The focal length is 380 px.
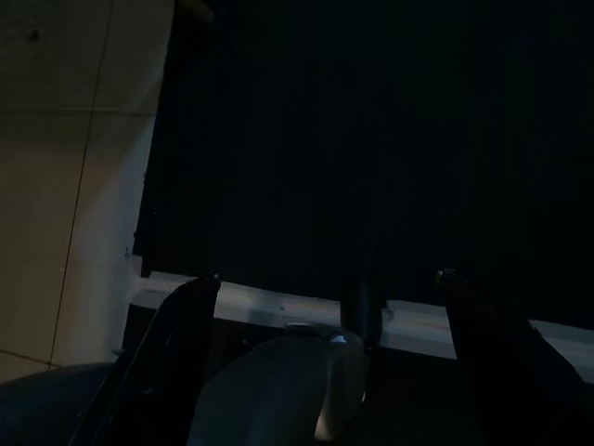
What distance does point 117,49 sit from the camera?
0.831 m

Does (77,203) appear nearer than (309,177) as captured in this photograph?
No

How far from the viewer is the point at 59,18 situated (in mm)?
888

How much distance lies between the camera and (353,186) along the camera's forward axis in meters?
0.634

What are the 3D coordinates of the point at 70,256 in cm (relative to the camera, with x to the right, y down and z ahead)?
(-49.6, 8.8, 81.5)

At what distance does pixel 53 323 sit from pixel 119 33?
65.3cm

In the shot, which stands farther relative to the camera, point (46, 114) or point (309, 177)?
point (46, 114)

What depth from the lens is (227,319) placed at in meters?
0.686

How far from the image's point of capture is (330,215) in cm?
64.3

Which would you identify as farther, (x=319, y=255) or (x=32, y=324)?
(x=32, y=324)

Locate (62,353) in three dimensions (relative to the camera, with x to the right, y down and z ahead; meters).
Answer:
(-0.500, 0.292, 0.795)

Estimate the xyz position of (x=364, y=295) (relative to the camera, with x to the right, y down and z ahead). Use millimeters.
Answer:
(108, 128, 608)

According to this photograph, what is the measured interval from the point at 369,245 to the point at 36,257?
0.737 m

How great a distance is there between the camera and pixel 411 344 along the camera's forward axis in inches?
22.88

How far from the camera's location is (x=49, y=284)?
32.25 inches

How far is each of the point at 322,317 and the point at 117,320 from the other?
1.409ft

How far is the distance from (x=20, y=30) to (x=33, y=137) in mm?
274

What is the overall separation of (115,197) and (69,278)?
0.676 feet

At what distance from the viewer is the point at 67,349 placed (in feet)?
2.603

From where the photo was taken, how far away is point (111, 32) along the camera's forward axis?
0.841 m

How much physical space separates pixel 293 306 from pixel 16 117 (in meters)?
0.812
